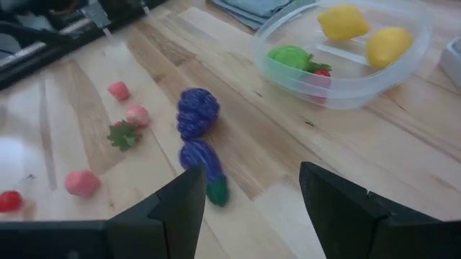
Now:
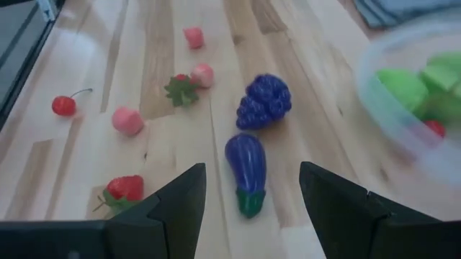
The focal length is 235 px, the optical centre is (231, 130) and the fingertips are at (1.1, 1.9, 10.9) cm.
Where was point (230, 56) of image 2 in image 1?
[157, 93]
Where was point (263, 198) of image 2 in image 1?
[226, 183]
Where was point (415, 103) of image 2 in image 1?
[302, 63]
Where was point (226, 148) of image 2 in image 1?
[180, 160]
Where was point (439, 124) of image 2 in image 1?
[324, 70]
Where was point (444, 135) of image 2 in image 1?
[330, 76]
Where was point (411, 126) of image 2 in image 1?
[308, 79]
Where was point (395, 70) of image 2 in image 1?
[278, 48]
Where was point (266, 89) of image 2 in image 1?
[192, 99]
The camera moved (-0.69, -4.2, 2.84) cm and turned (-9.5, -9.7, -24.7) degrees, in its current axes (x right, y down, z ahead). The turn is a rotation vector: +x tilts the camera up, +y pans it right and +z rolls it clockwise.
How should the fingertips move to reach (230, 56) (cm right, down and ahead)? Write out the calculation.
Same point in image 1: (157, 93)
Lens distortion: small
With the camera's turn undone = (157, 93) rotated by (9.5, 9.7, 24.7) degrees = (226, 34)
Disparity in y = 34 - 56 = -22 px
Pixels from centre = 34 - 130 = -96 px
Depth = (focal length * move down - pixels from centre * move ahead) / disparity = (235 * (-4.2) - (-96) * 2.84) / (-22) = (-987 - (-272.64)) / (-22) = -714.36 / (-22) = 32.5 cm
Right of the camera = (x - centre x) * depth / focal length = (230 - 231) * 32.5 / 235 = -0.1 cm
Down from the camera = (y - centre y) * depth / focal length = (56 - 130) * 32.5 / 235 = -10.2 cm
From the fingertips = (right, down, depth) - fingertips = (-0.1, -10.2, 32.5) - (1.1, 1.9, 10.9) = (-1.2, -12.1, 21.6) cm
Between the fingers? no
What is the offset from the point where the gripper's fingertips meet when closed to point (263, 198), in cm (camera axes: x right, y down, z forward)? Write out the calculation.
Same point in image 1: (226, 183)
Lens distortion: small
With the camera's turn undone = (226, 183) rotated by (9.5, 9.7, 24.7) degrees = (251, 146)
Disparity in y = 146 - 198 = -52 px
Pixels from centre = 146 - 130 = 16 px
Depth = (focal length * move down - pixels from centre * move ahead) / disparity = (235 * (-4.2) - 16 * 2.84) / (-52) = (-987 - 45.44) / (-52) = -1032.44 / (-52) = 19.9 cm
Right of the camera = (x - centre x) * depth / focal length = (263 - 231) * 19.9 / 235 = 2.7 cm
Down from the camera = (y - centre y) * depth / focal length = (198 - 130) * 19.9 / 235 = 5.8 cm
From the fingertips = (right, down, depth) - fingertips = (2.7, 5.8, 19.9) - (1.1, 1.9, 10.9) = (1.6, 3.9, 9.0) cm
Between the fingers? no
